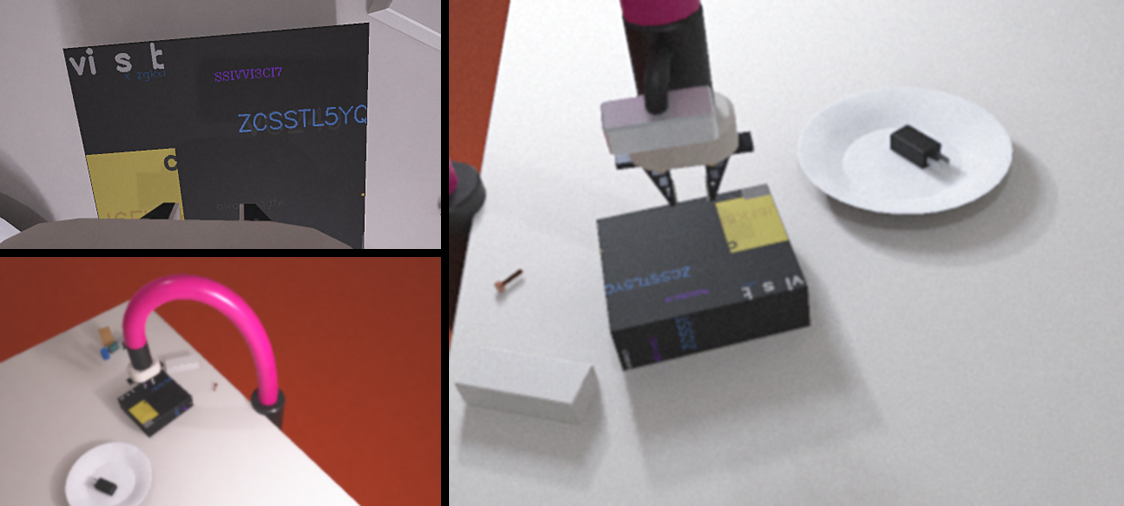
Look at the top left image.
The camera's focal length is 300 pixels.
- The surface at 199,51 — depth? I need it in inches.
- 5.6 in
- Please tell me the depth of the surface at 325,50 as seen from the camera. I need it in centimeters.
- 14.0 cm
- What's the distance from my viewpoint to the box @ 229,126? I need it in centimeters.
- 15.1 cm
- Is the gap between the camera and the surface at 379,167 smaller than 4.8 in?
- no
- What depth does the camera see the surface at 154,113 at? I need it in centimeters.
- 15.1 cm
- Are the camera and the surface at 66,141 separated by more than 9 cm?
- yes
